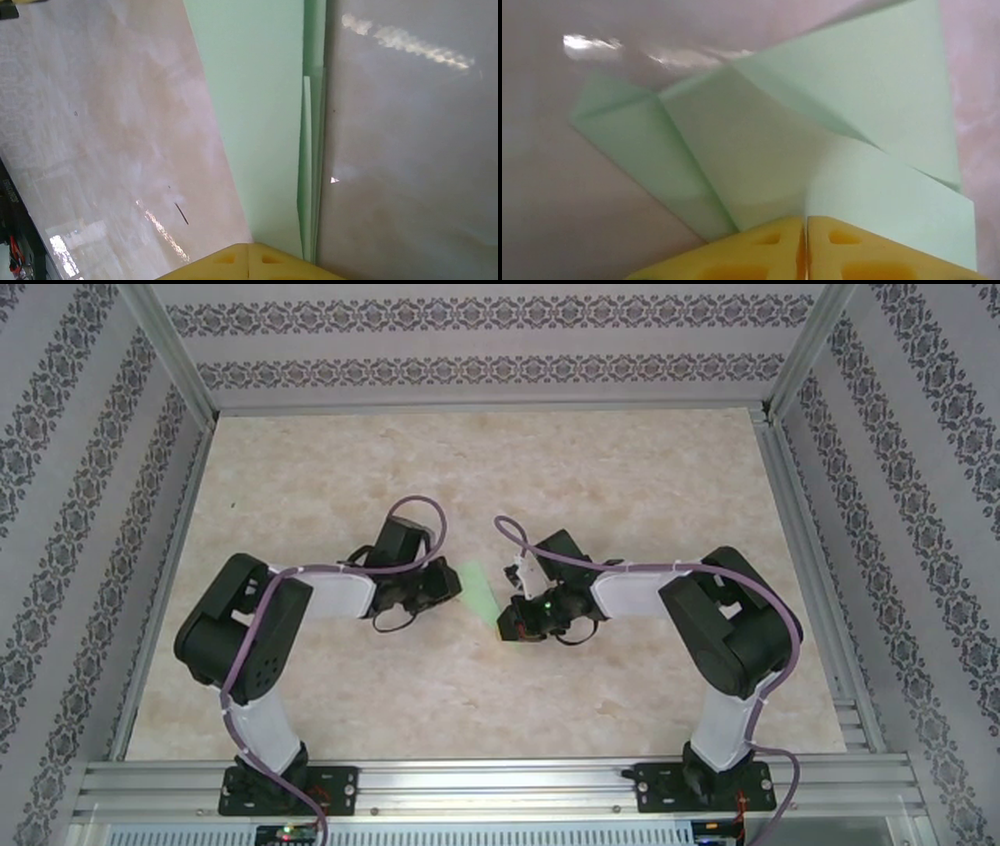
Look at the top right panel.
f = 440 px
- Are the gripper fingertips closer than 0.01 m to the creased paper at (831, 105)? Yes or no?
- no
